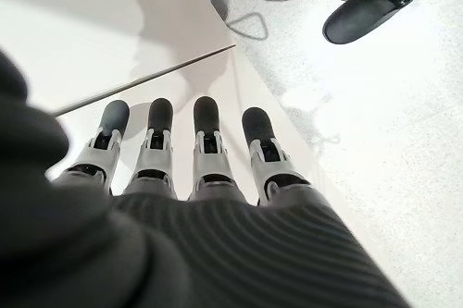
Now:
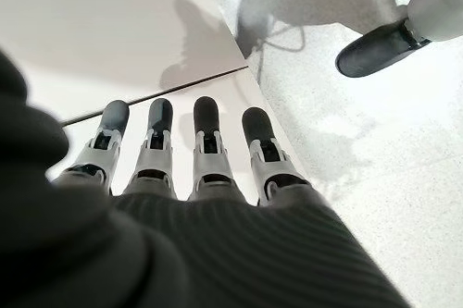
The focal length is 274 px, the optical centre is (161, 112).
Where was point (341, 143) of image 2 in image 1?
[335, 111]
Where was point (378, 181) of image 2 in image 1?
[374, 143]
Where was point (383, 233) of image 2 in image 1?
[384, 193]
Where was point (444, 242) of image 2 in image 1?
[442, 194]
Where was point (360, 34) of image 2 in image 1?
[342, 1]
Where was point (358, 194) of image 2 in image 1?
[356, 159]
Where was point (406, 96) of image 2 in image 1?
[394, 57]
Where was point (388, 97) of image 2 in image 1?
[376, 60]
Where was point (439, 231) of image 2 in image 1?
[437, 184]
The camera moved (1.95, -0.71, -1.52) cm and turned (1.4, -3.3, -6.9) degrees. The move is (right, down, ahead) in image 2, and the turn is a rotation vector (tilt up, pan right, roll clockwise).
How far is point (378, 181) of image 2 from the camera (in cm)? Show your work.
Same point in image 1: (374, 143)
Lens distortion: small
With the camera's turn undone = (374, 143) rotated by (-1.4, 3.3, 6.9) degrees = (395, 179)
Shift in x = 395 − 378 = 17 px
Pixels from centre = 395 − 161 = 234 px
Depth = (focal length × move right − pixels from centre × move ahead) ÷ shift = (274 × 1.95 − 234 × (-1.52)) ÷ 17 = (534.3 − (-355.68)) ÷ 17 = 889.98 ÷ 17 = 52.4 cm
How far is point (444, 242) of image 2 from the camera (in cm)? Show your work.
Same point in image 1: (442, 194)
Lens distortion: too large to triangulate
Estimated depth ≈ 48.6 cm
